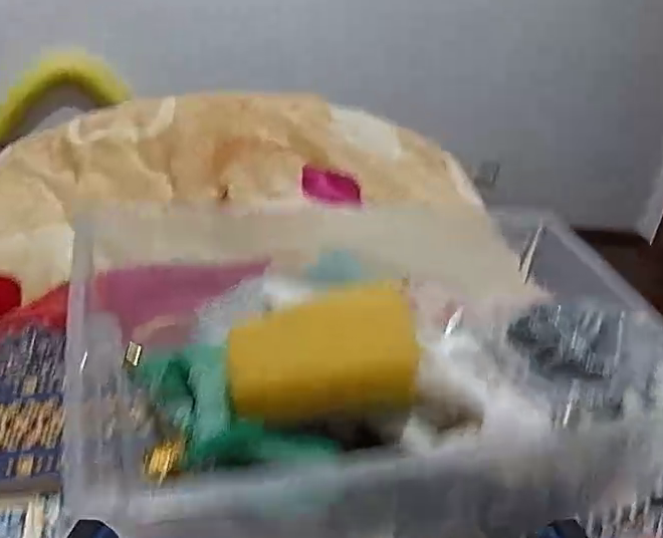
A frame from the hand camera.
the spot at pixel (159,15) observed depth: 1.38 m
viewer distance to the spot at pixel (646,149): 2.15 m
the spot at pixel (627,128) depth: 2.06 m
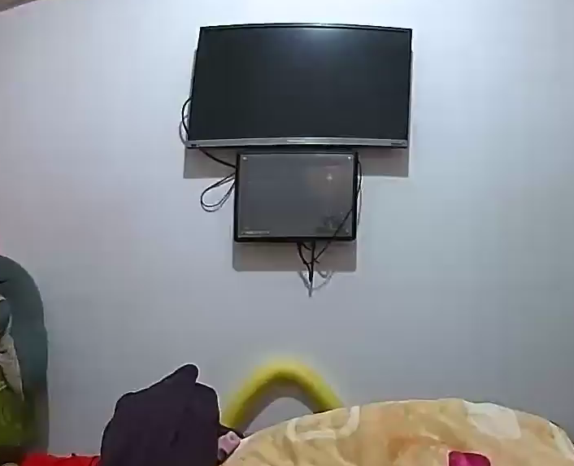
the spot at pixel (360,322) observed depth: 1.66 m
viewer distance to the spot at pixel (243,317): 1.67 m
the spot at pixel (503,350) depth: 1.64 m
